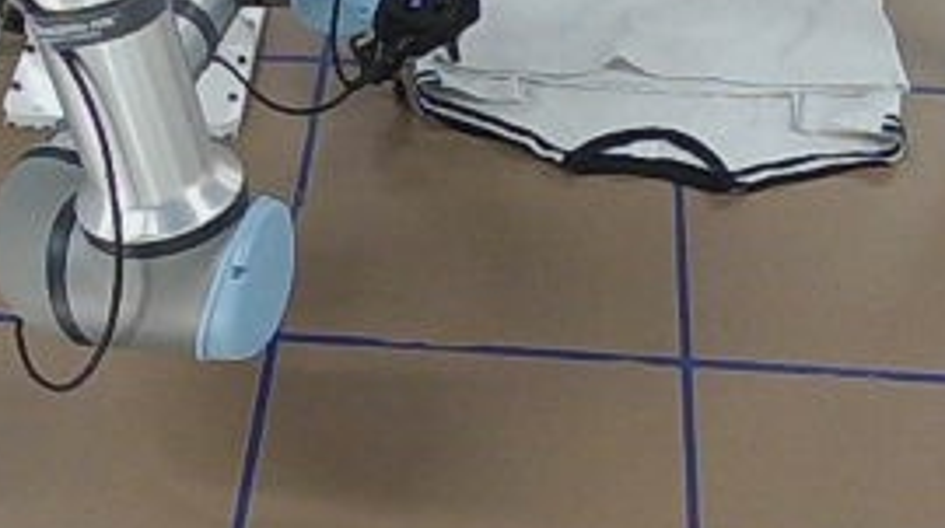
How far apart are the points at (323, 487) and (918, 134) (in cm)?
76.8
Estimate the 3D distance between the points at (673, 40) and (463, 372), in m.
0.533
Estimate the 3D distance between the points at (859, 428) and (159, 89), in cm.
72.1
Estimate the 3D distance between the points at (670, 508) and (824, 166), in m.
0.464
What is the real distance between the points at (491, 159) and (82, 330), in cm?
60.2
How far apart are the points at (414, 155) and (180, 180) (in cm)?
58.9
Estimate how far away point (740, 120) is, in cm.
142.3
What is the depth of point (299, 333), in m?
1.257
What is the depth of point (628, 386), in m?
1.224
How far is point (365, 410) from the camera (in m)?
1.203
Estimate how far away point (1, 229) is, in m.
0.932
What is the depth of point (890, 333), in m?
1.261
